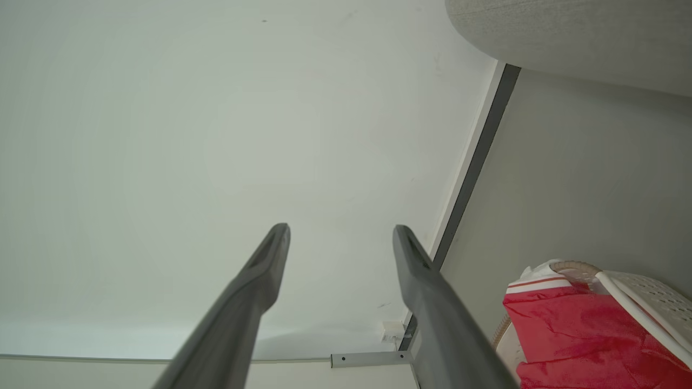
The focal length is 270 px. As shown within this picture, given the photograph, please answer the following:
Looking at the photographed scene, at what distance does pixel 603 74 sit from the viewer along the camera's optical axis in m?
0.228

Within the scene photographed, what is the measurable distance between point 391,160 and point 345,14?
34.1 centimetres

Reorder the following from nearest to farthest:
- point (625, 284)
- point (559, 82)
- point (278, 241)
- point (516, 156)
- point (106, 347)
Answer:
point (278, 241) → point (625, 284) → point (559, 82) → point (516, 156) → point (106, 347)

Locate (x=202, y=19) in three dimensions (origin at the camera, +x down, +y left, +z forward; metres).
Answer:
(-0.388, 0.279, 0.508)

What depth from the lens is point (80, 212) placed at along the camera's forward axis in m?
0.698

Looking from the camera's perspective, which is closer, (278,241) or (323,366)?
(278,241)

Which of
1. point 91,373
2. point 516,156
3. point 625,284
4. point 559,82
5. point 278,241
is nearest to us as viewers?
point 278,241

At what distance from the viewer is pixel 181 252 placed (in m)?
0.810

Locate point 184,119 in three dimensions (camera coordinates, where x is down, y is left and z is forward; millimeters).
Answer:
(-223, 369, 607)

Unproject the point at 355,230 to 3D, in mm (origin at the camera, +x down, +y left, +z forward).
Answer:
(46, -35, 830)

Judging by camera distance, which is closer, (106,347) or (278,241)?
(278,241)

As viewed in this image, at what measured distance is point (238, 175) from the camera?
0.695 metres

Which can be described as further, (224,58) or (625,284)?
(224,58)

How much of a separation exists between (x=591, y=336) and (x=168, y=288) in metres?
1.068

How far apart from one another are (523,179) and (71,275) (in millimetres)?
1335

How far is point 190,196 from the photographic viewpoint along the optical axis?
713mm

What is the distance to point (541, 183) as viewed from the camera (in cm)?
55.7

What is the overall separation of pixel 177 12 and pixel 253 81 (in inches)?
7.07

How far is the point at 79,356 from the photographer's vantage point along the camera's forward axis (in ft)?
3.327

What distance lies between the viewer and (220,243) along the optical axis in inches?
31.81

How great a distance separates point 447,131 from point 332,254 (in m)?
0.504

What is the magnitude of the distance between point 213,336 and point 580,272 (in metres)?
0.437

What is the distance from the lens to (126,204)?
2.306 ft
